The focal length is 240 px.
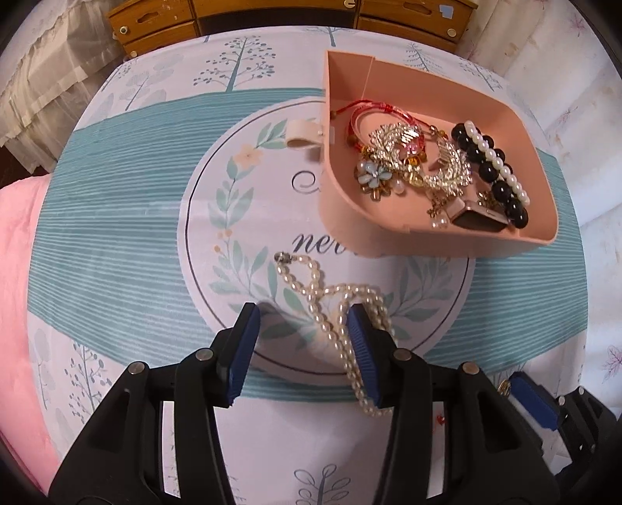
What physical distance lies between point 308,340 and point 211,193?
11.1 centimetres

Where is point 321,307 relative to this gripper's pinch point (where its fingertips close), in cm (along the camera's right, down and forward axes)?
(0.9, 0.0, 0.0)

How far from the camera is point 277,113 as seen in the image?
0.17 metres

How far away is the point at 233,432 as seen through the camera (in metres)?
0.11

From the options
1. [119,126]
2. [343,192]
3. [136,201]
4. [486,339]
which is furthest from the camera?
[119,126]

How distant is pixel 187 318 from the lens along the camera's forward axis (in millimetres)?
127

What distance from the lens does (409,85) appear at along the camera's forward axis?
0.14 m

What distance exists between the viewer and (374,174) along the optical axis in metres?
0.14

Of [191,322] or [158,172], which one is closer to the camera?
[191,322]

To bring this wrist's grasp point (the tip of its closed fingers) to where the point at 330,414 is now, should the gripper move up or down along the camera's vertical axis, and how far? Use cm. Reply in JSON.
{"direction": "down", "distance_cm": 6.4}

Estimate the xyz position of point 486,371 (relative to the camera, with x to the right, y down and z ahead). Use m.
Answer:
(0.130, 0.091, 0.116)

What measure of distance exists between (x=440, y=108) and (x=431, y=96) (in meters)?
0.02

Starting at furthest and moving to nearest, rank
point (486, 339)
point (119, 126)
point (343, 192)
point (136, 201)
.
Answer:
point (119, 126), point (136, 201), point (486, 339), point (343, 192)

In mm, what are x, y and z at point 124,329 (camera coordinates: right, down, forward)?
(-125, 59, 123)

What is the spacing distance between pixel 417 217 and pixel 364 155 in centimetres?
5.4

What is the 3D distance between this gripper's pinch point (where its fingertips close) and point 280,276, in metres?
0.02

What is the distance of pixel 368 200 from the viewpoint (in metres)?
0.14

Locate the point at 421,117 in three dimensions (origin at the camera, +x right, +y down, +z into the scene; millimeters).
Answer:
(100, -110, 168)

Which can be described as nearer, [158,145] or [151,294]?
[151,294]

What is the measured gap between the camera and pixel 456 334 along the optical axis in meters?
0.12

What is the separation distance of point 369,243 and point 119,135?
0.25 meters

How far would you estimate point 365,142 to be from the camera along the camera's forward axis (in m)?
0.15

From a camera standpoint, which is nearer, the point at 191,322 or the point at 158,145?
the point at 191,322

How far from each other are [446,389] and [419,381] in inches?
0.58

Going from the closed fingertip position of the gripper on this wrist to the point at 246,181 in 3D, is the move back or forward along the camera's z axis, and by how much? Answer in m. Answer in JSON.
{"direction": "forward", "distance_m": 0.020}

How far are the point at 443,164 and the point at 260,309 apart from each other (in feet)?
0.47

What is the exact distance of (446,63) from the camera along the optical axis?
0.21 metres
